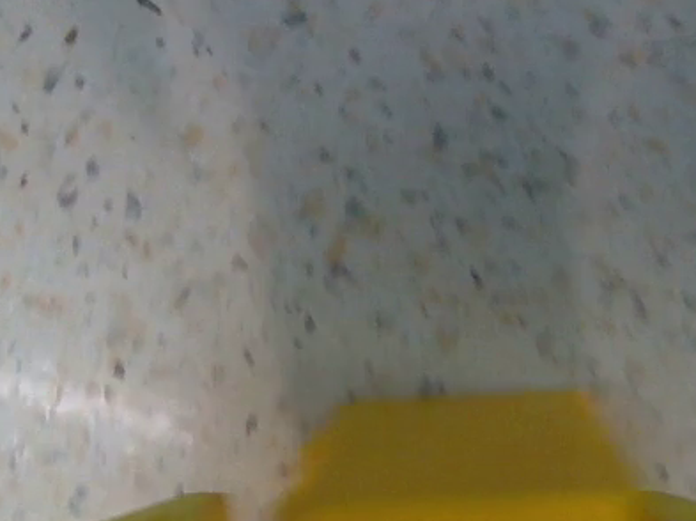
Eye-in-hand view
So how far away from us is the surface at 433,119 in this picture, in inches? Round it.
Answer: 4
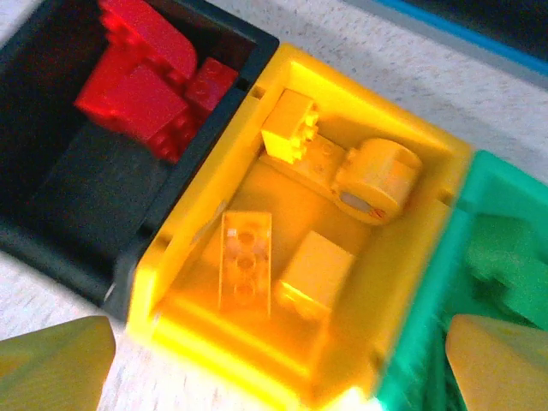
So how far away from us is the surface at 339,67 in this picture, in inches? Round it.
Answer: 11
